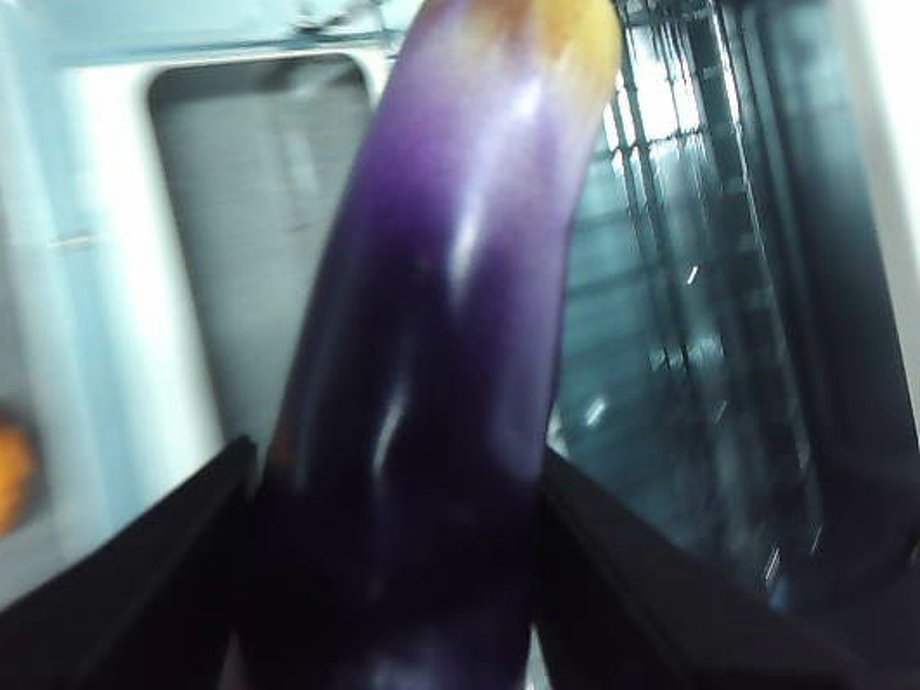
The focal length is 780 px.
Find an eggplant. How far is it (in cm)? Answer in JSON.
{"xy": [394, 552], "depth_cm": 9.3}
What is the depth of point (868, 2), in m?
0.174
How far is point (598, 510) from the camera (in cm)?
9.4
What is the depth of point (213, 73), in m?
0.299
